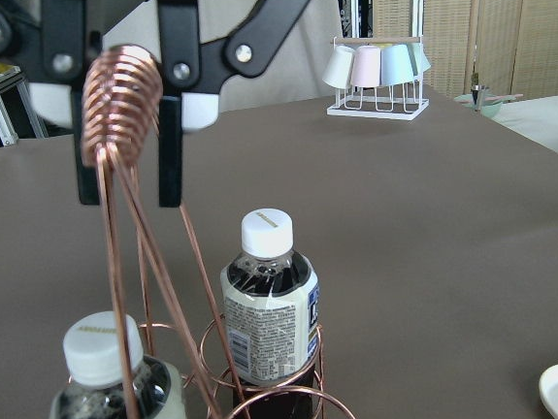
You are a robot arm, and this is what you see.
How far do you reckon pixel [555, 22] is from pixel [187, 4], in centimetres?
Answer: About 227.5 cm, straight-line.
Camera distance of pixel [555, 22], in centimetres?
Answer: The depth is 191.9 cm.
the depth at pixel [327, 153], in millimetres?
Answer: It's roughly 931 mm from the lens.
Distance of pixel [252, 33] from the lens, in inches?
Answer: I'd say 5.9 in.
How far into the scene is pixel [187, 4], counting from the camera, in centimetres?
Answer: It's roughly 14.5 cm from the lens.
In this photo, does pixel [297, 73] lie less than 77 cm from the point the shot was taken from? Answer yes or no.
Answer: no
